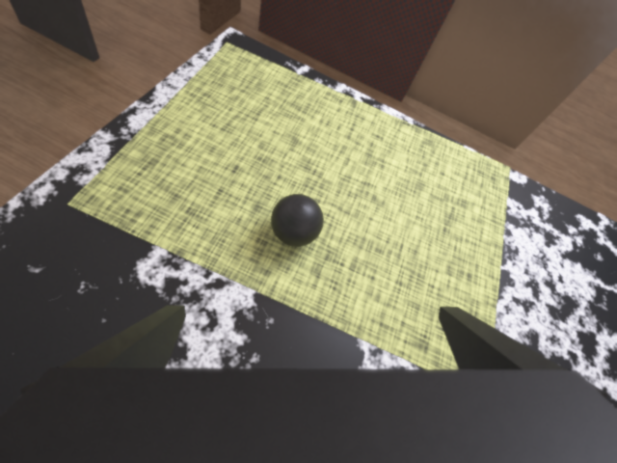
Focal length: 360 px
### Could you check which is nearer to the camera, the ball located at column 297, row 220 or the point at column 502, row 257?
ball located at column 297, row 220

### Tell me the distance from the camera to the point at column 311, row 261. (in centimetres) A rough figure will do. Leave out the unit.
40

### Depth check: which is nearer the camera, the point at column 267, row 183 or the point at column 598, row 169?
point at column 267, row 183

### Given 73cm, is the point at column 390, row 55 nearer the camera than that? (yes/no)
No

### The point at column 193, row 286 — depth? (in centimetres) A rough figure will do. Leave out the unit.
36

